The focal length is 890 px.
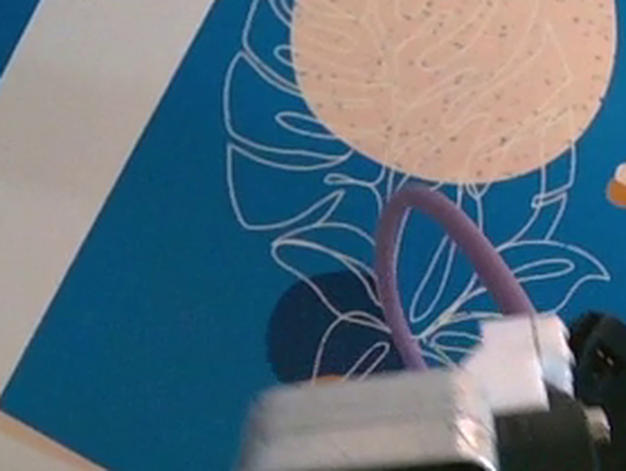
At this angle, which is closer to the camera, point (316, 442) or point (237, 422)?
point (316, 442)

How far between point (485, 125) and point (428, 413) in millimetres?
539

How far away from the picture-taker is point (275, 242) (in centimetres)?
68.0

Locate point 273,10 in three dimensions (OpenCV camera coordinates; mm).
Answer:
(-28, -165, 662)

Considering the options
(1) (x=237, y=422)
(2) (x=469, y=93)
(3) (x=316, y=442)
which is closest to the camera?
(3) (x=316, y=442)

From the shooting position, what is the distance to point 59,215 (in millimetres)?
693

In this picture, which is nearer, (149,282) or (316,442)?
(316,442)

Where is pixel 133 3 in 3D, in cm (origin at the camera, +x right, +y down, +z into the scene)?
(-13.0, -17.0, 67.0)

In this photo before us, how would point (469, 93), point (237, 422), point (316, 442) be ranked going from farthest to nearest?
point (237, 422) → point (469, 93) → point (316, 442)

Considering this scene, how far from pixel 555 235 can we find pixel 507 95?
11.1 centimetres

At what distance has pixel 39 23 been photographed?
2.223 ft

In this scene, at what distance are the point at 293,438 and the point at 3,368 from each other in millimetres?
619

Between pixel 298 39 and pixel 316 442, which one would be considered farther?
pixel 298 39

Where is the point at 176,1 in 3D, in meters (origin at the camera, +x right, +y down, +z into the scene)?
(-0.098, -0.171, 0.667)

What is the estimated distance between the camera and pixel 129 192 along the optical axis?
686 mm

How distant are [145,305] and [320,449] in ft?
1.869

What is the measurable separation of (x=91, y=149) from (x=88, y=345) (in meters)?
0.151

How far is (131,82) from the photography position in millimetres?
677

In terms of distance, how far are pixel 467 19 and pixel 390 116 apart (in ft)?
0.295

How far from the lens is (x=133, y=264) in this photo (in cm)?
69.2

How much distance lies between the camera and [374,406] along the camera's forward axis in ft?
0.477

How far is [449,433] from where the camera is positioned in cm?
13.7

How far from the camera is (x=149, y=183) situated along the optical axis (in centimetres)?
68.4
